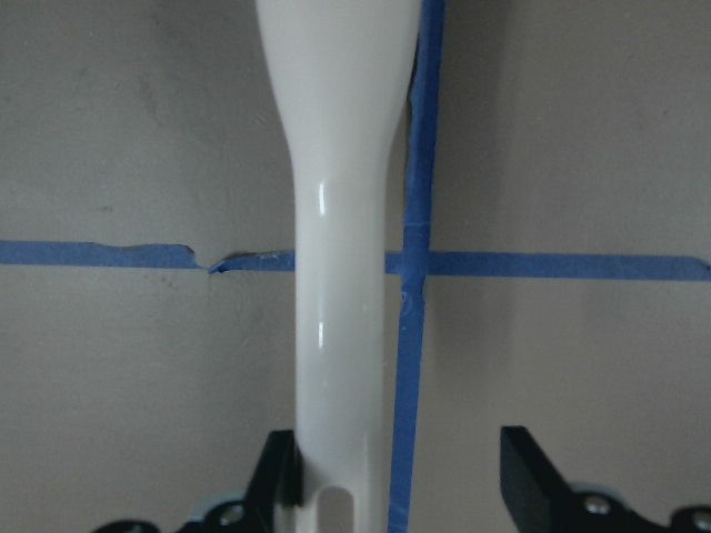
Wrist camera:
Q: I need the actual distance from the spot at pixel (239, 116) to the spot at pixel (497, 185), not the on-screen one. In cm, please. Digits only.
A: 9.2
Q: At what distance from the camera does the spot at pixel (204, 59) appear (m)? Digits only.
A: 0.167
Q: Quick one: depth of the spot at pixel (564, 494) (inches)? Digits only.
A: 4.5
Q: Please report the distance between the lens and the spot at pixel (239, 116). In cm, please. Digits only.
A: 17.4
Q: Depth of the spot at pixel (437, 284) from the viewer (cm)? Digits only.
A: 19.6
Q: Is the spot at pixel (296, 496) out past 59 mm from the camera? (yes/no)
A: Yes
